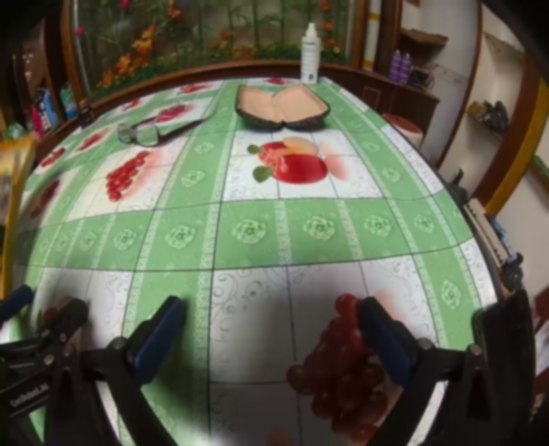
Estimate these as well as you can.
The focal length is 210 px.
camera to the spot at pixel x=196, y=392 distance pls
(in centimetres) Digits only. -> 8.3
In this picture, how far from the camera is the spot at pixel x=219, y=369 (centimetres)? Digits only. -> 9.2
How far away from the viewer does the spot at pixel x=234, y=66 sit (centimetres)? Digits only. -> 85.6
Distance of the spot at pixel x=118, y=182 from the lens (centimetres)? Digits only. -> 18.6
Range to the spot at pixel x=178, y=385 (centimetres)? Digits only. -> 8.5
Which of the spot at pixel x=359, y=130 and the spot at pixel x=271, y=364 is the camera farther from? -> spot at pixel x=359, y=130
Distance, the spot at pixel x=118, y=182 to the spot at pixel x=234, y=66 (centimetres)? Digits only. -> 109.2
